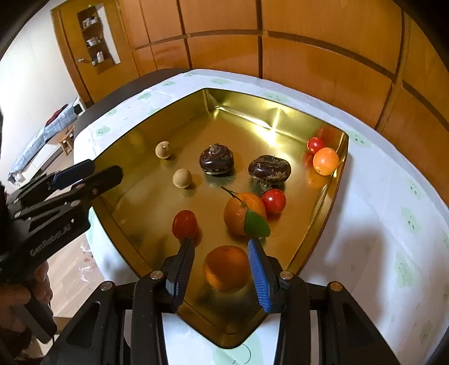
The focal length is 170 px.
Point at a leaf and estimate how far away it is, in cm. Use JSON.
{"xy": [254, 227], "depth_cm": 14.8}
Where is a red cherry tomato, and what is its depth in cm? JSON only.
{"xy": [273, 199], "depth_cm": 16.9}
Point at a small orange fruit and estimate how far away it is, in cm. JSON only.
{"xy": [226, 265], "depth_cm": 12.4}
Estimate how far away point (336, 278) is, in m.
0.139
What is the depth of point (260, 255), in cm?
9.5
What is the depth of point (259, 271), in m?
0.086
